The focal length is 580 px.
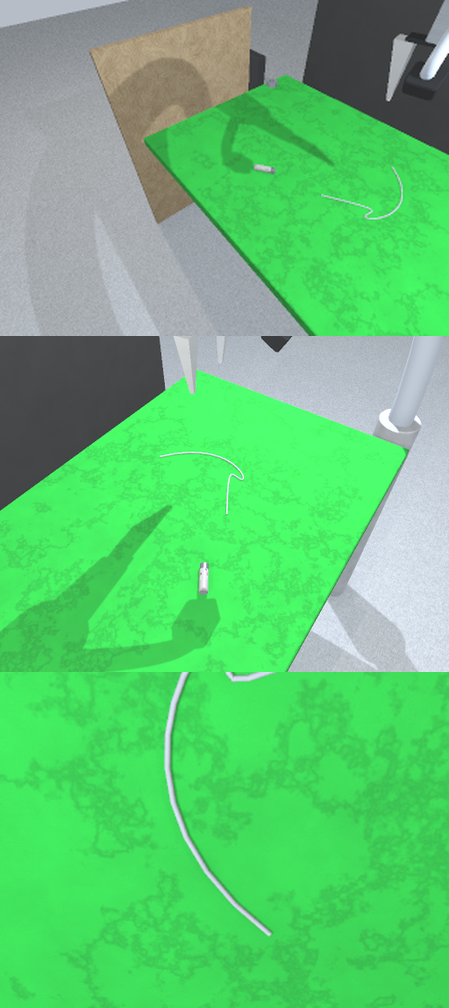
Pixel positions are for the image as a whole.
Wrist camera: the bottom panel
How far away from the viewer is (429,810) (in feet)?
1.03

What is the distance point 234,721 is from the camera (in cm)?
30.3

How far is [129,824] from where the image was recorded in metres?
0.33

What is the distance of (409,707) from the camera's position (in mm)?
292

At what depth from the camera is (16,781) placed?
0.33m

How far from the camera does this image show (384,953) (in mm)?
361

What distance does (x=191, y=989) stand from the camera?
38.7cm

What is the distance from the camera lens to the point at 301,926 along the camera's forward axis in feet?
1.17

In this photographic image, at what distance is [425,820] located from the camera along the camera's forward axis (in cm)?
31.8
